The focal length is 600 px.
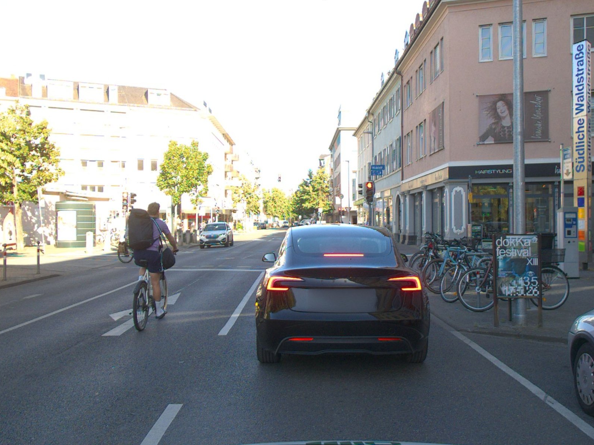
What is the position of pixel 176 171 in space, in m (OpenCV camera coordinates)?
(-8.86, -3.57, 44.61)

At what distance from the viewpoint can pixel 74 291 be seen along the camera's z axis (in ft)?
46.4

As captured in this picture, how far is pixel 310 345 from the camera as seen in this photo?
5736 millimetres

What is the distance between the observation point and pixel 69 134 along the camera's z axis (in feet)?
259

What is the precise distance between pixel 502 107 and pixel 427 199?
721 cm

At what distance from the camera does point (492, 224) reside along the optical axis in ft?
105

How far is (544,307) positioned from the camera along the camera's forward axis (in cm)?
995

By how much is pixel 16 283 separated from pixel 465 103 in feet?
64.3

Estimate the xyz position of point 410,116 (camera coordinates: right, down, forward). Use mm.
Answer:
(7023, -6237, 36805)

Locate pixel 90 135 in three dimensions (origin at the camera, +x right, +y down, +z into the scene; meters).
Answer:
(-27.04, -10.92, 79.87)

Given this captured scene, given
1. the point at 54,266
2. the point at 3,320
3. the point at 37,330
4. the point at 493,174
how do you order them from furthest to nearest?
1. the point at 493,174
2. the point at 54,266
3. the point at 3,320
4. the point at 37,330

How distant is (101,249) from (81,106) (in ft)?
161

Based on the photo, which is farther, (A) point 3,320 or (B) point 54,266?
(B) point 54,266

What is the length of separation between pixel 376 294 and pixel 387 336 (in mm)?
397

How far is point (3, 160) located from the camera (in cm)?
2158

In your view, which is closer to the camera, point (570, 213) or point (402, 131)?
point (570, 213)

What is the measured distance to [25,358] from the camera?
6.93 m

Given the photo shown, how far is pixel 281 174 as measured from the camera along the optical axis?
6478cm

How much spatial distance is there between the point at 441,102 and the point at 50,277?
1911cm

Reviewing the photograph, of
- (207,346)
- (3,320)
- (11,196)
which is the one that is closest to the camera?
(207,346)

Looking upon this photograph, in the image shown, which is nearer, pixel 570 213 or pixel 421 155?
pixel 570 213

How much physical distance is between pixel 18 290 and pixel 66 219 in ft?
74.3

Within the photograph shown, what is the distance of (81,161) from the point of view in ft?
261
